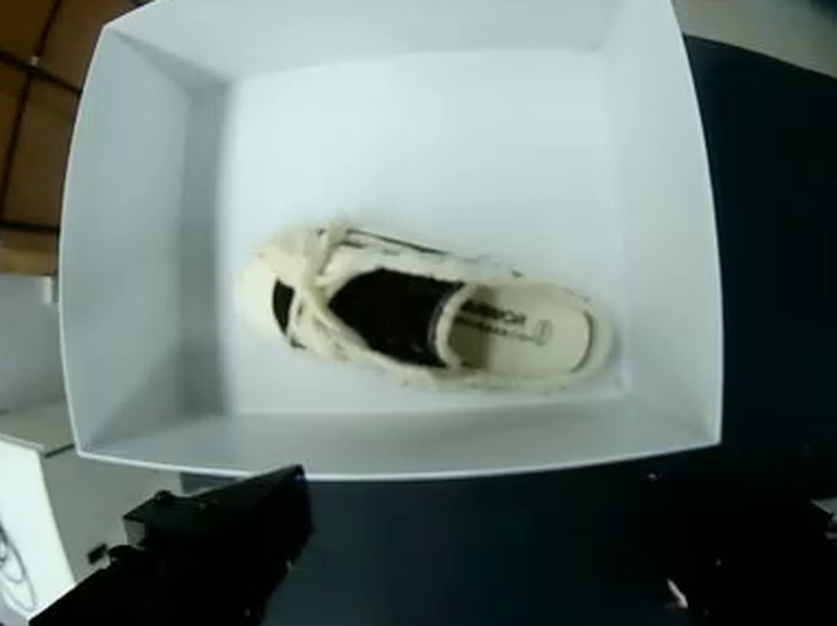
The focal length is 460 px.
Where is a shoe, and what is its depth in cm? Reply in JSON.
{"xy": [423, 314], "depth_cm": 27.6}
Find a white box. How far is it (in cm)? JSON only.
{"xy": [472, 95], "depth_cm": 34.0}
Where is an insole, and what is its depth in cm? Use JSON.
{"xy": [511, 329], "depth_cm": 31.7}
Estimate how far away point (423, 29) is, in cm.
30.2
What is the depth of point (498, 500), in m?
0.347
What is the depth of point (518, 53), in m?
0.340
